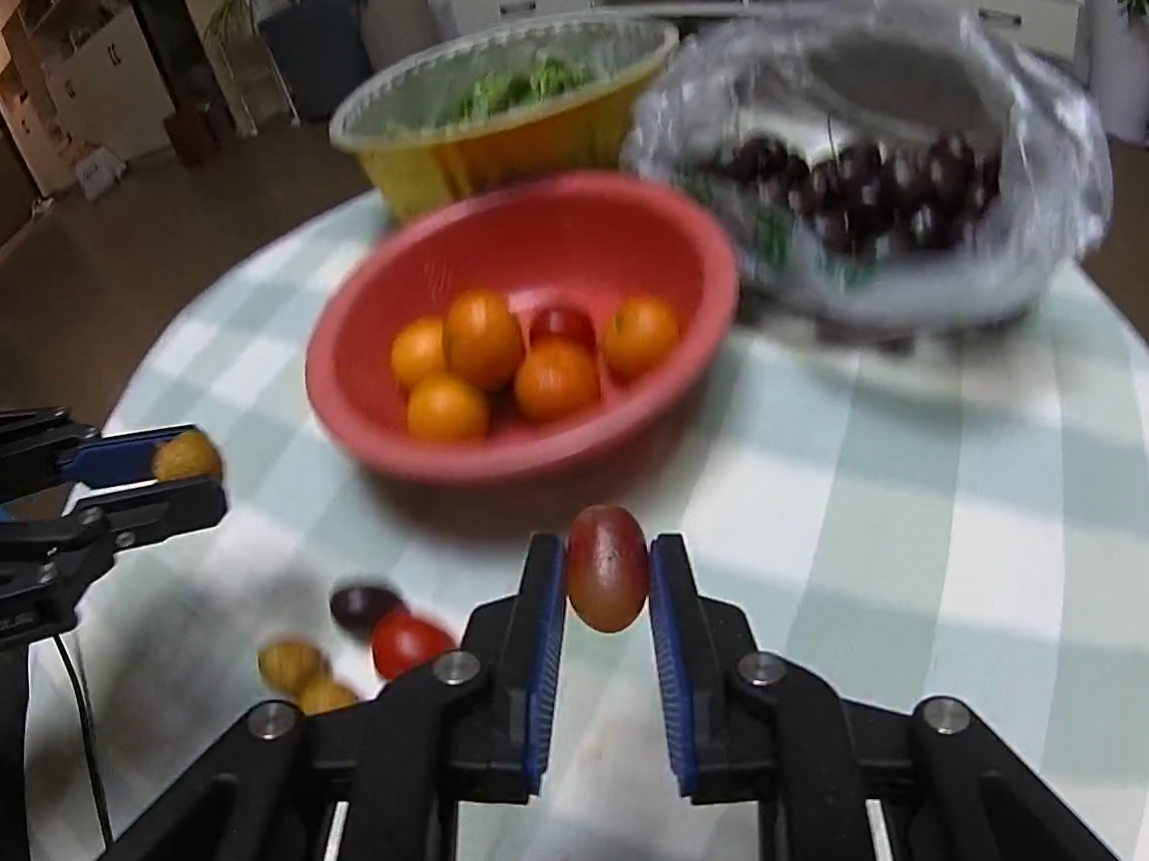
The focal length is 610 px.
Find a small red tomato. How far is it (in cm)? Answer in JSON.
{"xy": [607, 566], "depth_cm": 11.6}
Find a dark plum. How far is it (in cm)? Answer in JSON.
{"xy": [363, 601], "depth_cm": 21.0}
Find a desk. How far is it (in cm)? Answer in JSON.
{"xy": [1001, 485], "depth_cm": 21.8}
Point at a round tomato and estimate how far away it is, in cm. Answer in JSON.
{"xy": [409, 642], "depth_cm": 19.2}
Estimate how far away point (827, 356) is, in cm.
28.2
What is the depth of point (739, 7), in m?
1.554
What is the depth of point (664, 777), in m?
0.173
